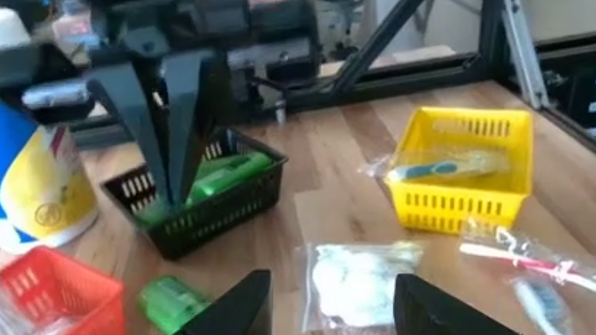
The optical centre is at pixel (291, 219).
Question: the fingertips are the origin. camera axes are x right, y up, z backward. where is the green bottle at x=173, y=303, in millimeters?
Answer: (-98, -44, -243)

